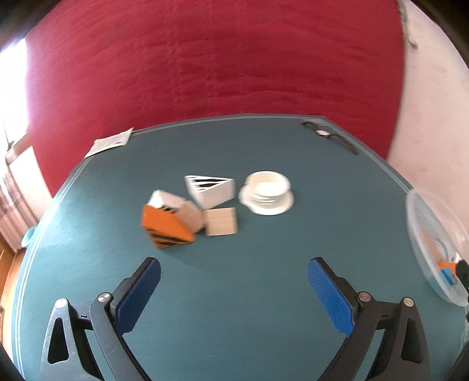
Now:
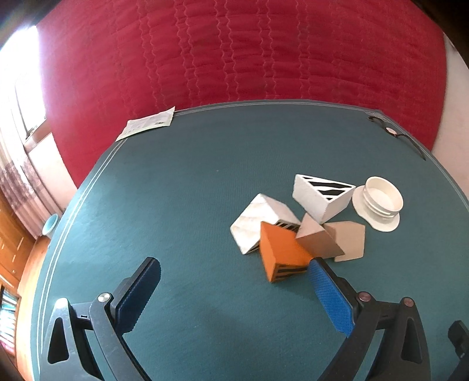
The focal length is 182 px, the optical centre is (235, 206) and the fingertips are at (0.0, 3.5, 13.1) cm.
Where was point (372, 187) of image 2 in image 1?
[257, 179]
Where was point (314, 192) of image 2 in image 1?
[191, 186]
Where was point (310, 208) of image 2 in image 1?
[195, 199]
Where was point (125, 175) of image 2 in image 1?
[87, 187]
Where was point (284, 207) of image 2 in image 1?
[178, 199]
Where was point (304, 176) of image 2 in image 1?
[190, 176]
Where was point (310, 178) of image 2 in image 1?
[195, 177]
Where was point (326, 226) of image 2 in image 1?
[205, 211]
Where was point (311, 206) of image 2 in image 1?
[196, 197]
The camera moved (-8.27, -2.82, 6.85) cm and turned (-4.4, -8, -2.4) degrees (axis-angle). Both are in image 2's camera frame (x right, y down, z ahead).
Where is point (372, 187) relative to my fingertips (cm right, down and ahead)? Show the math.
Same point in image 1: (257, 179)
Lens distortion: too large to triangulate
Depth by eye ≈ 15.0 cm
Right of the camera ≈ 14.4 cm
Down from the camera ≈ -2.0 cm
Offset = (right, down, depth) - fingertips = (14.4, -2.0, 15.0) - (0.0, 3.5, 13.1) = (14.4, -5.5, 1.9) cm
Between the fingers? no
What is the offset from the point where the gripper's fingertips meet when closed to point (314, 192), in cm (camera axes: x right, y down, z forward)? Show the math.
Same point in image 1: (191, 186)
Lens distortion: too large to triangulate
Depth by eye ≈ 14.0 cm
Right of the camera ≈ 6.5 cm
Down from the camera ≈ -1.1 cm
Offset = (right, down, depth) - fingertips = (6.5, -1.1, 14.0) - (0.0, 3.5, 13.1) = (6.5, -4.6, 0.9) cm
Between the fingers? no
